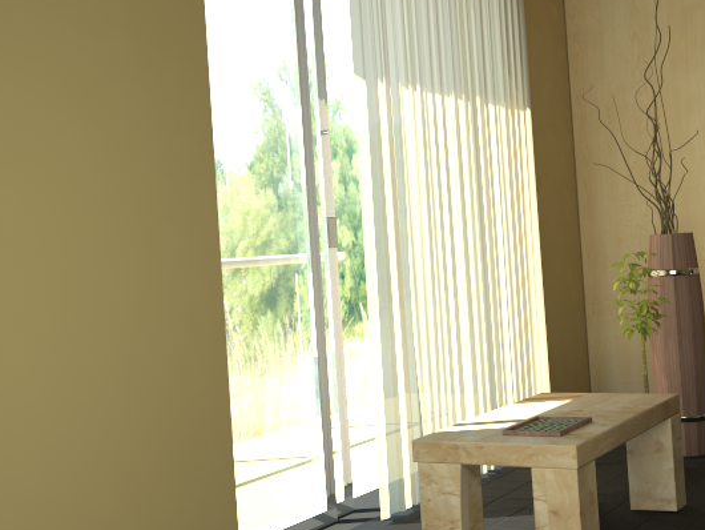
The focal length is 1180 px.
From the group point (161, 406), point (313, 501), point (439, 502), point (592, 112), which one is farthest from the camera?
point (592, 112)

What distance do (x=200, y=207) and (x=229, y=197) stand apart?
1.42ft

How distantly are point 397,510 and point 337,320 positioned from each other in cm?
74

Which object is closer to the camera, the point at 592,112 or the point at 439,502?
the point at 439,502

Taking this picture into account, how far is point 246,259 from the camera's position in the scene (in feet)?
13.0

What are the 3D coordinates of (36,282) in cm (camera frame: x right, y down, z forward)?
(-78, 4, 287)

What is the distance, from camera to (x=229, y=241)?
12.8 ft

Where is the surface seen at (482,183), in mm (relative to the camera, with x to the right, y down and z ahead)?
(562, -357, 5187)

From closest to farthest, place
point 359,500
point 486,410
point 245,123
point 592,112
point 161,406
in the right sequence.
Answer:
point 161,406
point 245,123
point 359,500
point 486,410
point 592,112

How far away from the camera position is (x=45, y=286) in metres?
2.90

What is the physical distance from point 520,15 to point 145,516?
3.46 meters

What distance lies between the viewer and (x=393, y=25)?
14.9 feet

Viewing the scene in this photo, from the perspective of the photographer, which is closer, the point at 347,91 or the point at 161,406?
the point at 161,406

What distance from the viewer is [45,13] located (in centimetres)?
294

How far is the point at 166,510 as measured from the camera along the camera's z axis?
10.7 ft

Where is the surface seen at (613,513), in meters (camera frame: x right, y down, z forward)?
(0.92, 0.88, 4.28)

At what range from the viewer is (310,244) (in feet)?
14.2

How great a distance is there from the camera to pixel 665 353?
17.3ft

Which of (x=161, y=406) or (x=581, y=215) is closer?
(x=161, y=406)

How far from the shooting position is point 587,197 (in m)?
6.39

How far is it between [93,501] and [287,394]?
1231 mm

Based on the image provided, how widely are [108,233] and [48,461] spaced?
2.04ft

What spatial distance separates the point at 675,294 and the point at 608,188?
119 centimetres
